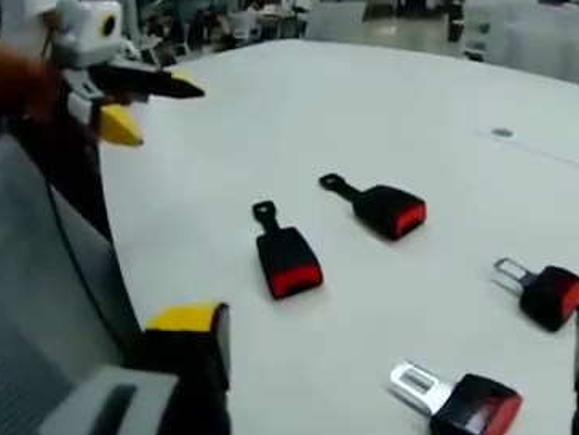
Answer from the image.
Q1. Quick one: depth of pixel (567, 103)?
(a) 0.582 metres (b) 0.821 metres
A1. (a)

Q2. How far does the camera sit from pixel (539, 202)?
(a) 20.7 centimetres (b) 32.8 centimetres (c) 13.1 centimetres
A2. (b)

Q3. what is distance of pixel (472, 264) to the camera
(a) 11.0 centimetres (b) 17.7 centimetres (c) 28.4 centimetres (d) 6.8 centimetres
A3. (c)

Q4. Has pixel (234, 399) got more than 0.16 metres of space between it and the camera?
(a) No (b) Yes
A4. (b)

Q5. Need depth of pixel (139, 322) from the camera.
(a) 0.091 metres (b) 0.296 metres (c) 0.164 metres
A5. (b)

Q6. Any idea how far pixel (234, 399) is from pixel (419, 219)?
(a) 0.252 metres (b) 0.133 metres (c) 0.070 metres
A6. (a)

